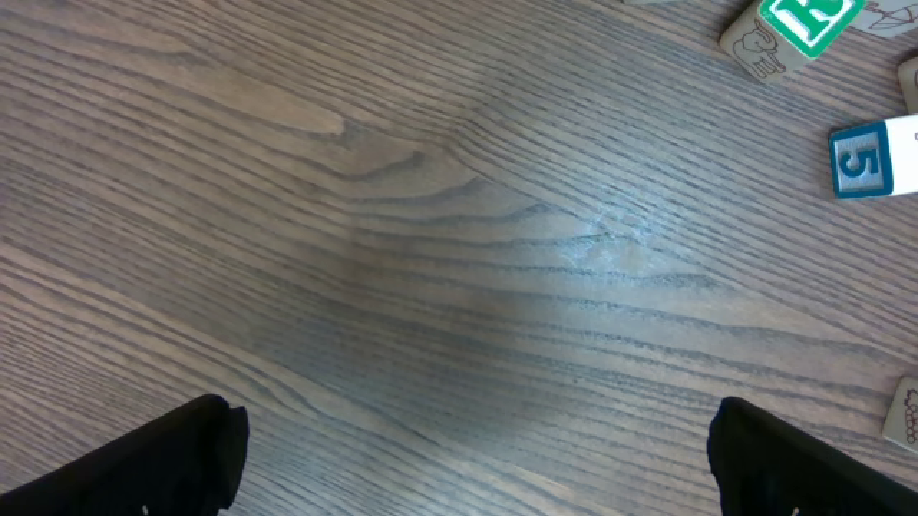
1. How far off are the gripper fingertips from the block at (871, 149)? Round it.
8 inches.
2. Is the cube at (887, 23) left or right of the gripper, and by how much? Round it.
Right: 7 inches.
3. How far is it, along the gripper's heading, from the fingertips to the cube at (887, 23)? Round it.
6 inches.
